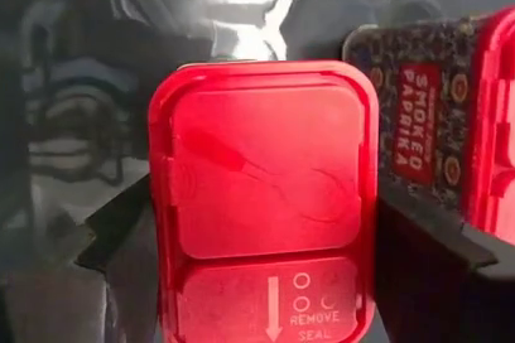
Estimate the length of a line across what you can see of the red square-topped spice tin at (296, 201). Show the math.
True size ≈ 4.7 cm
Edges: (154, 201), (375, 201)
Apparent size = 375 - 154 = 221 px
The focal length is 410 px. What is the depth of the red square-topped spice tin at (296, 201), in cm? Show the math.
Depth = focal length * true size / apparent size = 410 * 4.7 / 221 = 8.7 cm
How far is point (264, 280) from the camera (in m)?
0.094
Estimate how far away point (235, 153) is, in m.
0.089
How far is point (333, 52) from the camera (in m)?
0.186
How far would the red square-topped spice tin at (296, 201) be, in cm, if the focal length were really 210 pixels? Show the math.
Depth = focal length * true size / apparent size = 210 * 4.7 / 221 = 4.5 cm
